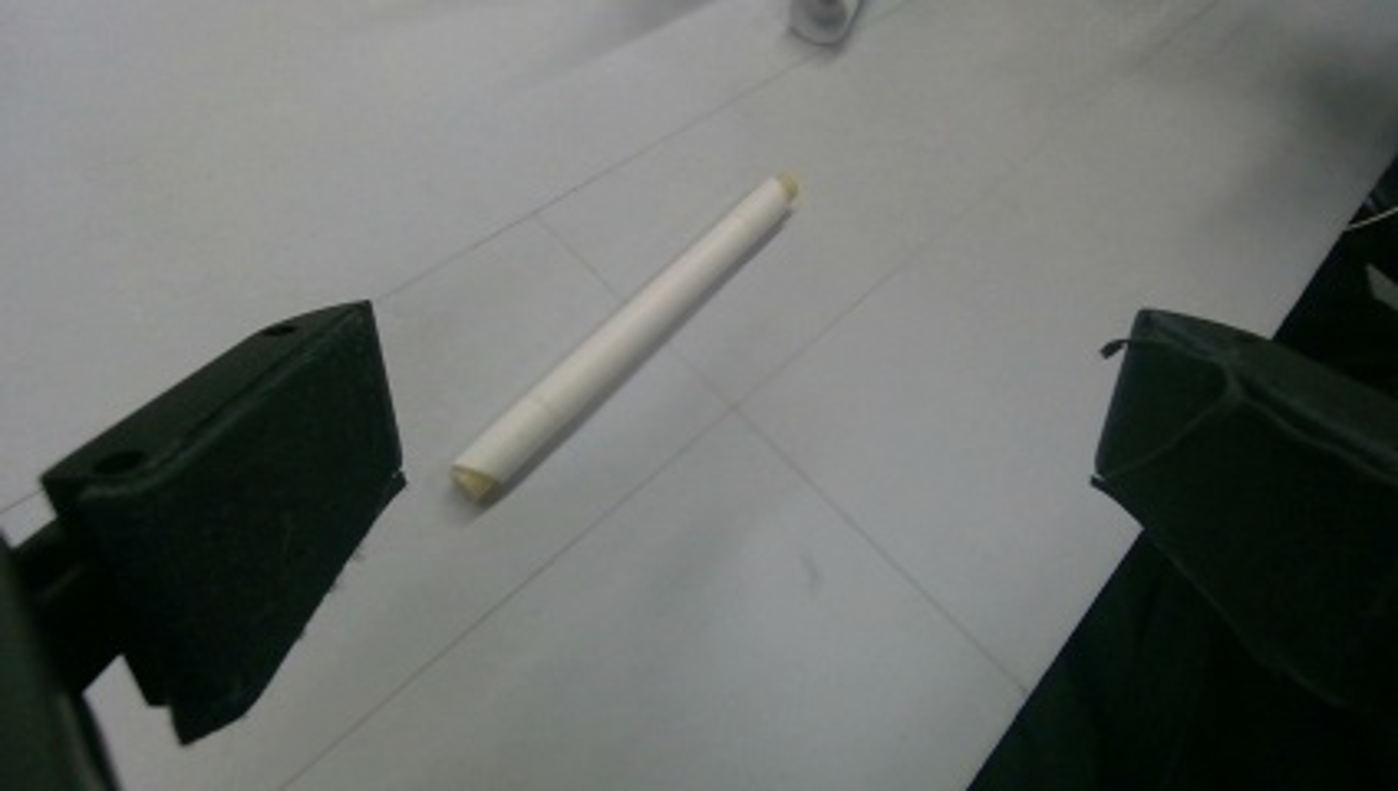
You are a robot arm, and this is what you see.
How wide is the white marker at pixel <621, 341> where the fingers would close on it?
0.017 m

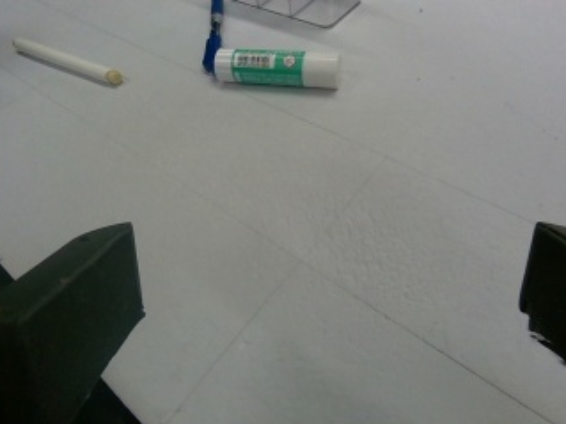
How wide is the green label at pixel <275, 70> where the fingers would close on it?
0.024 m

